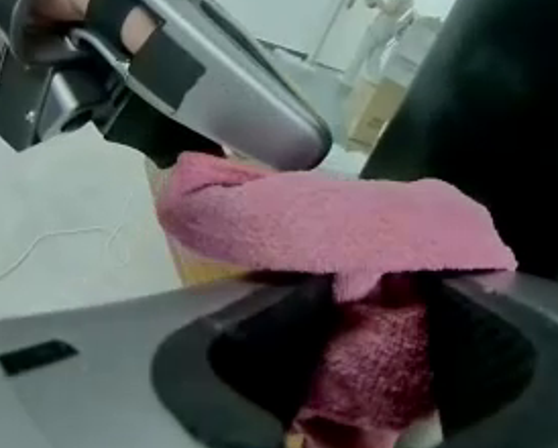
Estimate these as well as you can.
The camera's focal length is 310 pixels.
Q: Pick the nearer of point (275, 92) and the cloth located at (335, 216).
A: The cloth located at (335, 216).
Q: How far from the camera would you say point (159, 33) is in metres?
A: 0.095 meters.
Q: Checking: how far is point (108, 147) from my camera right now in metres?
A: 1.735 meters.
Q: Find the difference in distance from the camera, point (377, 84) versus point (251, 247). (in metres)
A: 1.770 meters.
Q: Any idea how far point (275, 92) is from the cloth located at (335, 216) in metres?
A: 0.054 meters.
Q: Is point (139, 292) or is point (300, 212) the farther one from the camera?
A: Point (139, 292).
